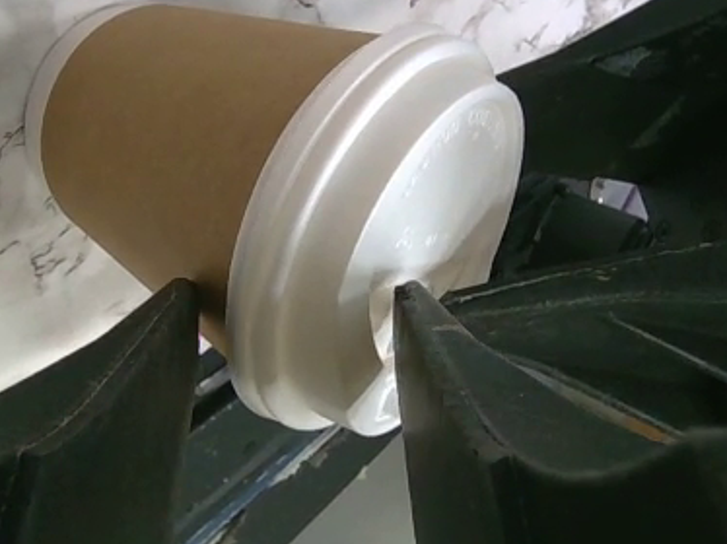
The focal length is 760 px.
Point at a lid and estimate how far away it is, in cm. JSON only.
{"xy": [385, 187], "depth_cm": 13.3}
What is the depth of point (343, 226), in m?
0.132
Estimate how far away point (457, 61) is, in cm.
14.8
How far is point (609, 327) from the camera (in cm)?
16.3
